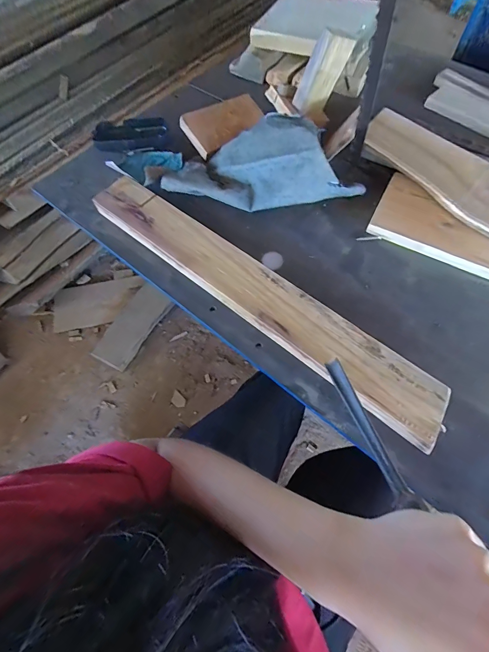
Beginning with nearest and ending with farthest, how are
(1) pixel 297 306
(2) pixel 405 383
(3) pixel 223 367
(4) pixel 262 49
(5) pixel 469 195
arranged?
(2) pixel 405 383 < (1) pixel 297 306 < (5) pixel 469 195 < (4) pixel 262 49 < (3) pixel 223 367

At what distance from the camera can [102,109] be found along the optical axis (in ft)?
4.082

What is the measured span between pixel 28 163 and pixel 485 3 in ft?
4.237

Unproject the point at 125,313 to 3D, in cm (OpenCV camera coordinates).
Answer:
(-40.3, -4.4, 117.3)

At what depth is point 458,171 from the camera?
417 mm

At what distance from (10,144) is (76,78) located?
332 mm

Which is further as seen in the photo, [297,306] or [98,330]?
[98,330]

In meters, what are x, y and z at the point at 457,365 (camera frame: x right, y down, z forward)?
(0.217, 0.041, 0.351)

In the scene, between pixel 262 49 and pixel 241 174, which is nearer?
pixel 241 174

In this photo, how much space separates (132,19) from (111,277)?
89.7 centimetres

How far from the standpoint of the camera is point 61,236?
1229 millimetres

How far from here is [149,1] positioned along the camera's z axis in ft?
3.989

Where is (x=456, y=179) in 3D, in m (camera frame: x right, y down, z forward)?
(0.255, -0.176, 0.415)

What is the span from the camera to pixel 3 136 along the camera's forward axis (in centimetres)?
113.3

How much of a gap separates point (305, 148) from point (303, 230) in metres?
0.096

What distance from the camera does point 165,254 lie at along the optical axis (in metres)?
0.420

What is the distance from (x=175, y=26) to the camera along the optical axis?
1317mm

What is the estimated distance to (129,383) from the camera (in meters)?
1.133

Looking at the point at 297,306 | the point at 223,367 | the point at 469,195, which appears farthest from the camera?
the point at 223,367

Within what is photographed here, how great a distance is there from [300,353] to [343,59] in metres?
0.394

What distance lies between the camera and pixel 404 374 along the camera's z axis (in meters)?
0.330

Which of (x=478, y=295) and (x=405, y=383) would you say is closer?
(x=405, y=383)

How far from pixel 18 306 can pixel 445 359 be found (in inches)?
51.11
